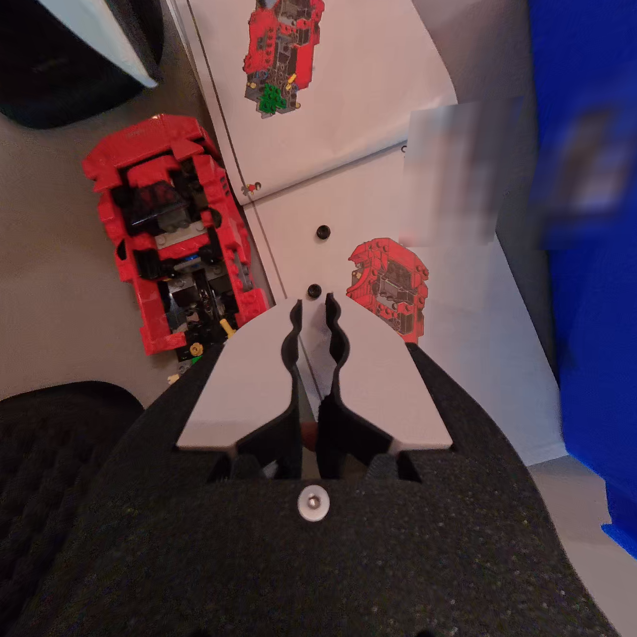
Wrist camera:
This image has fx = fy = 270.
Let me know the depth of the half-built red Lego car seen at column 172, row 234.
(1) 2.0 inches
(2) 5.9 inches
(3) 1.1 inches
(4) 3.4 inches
2
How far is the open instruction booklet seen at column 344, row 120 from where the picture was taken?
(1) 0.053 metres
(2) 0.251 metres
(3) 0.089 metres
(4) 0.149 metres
4
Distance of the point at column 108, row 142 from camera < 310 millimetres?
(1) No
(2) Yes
2
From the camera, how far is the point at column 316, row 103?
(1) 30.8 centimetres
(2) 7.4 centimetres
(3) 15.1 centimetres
3
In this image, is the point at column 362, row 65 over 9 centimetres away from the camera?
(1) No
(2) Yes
2
